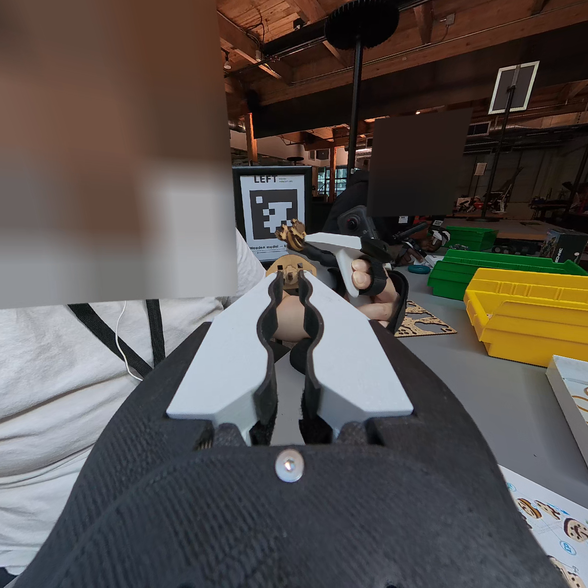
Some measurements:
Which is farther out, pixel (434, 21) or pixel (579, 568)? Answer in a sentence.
My answer is pixel (434, 21).
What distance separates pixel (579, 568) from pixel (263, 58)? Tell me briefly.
Best guess: 5.649 m.
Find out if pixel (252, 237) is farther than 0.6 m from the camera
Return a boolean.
true
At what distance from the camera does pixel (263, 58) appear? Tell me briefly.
4.045 m.
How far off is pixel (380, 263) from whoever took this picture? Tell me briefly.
Depth: 0.254 m.
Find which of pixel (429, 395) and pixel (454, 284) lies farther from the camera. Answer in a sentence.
That's pixel (454, 284).
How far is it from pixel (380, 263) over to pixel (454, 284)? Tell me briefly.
Looks like 0.517 m.
